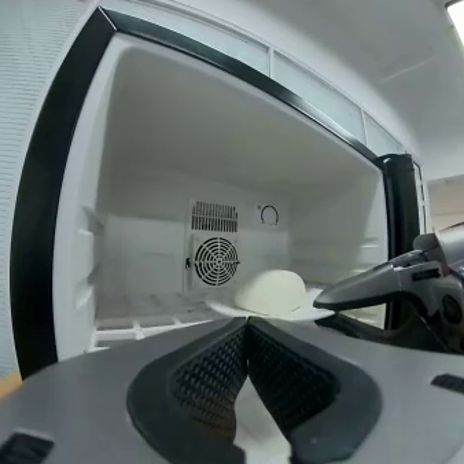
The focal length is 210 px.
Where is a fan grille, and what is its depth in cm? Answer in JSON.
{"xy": [214, 256], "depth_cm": 32.3}
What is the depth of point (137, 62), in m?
0.102
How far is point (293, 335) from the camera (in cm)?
8.2
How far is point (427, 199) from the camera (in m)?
2.632
